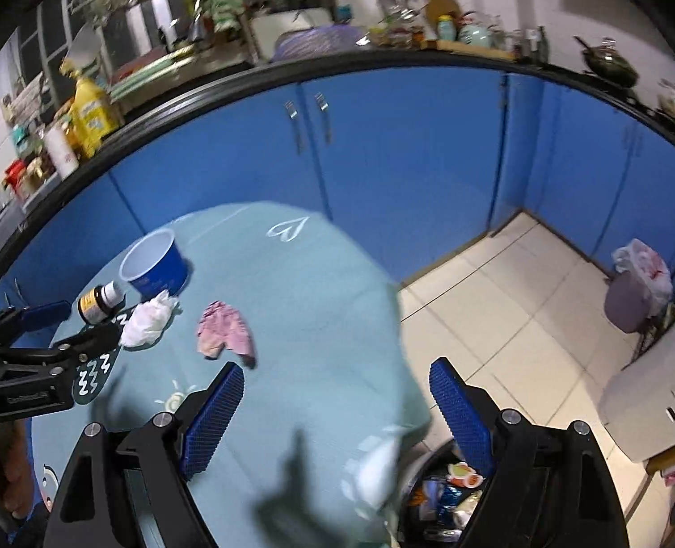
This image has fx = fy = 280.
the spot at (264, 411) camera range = 175 mm
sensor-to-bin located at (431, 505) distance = 337 mm
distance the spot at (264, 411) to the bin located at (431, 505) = 414 mm
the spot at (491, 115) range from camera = 692 mm
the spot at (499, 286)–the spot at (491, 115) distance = 627 mm
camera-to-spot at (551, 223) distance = 1050 mm
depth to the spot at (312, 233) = 312 mm
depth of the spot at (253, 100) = 396 mm
